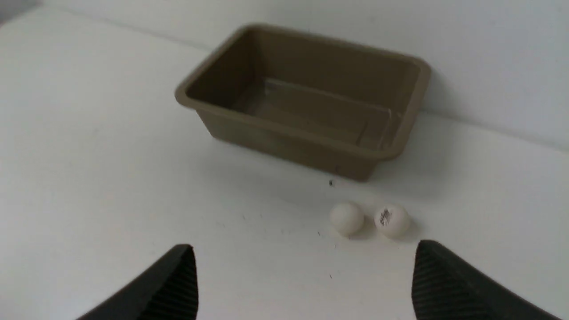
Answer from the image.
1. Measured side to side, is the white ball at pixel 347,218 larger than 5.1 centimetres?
No.
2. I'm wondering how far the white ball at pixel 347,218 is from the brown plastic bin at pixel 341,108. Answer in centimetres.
23.8
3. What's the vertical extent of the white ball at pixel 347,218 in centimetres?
3.8
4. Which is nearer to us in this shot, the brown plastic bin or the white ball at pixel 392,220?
white ball
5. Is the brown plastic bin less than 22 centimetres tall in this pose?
Yes.
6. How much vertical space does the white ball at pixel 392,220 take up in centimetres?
4.0
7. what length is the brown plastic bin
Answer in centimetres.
30.6
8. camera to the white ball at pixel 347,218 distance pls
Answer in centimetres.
46.6
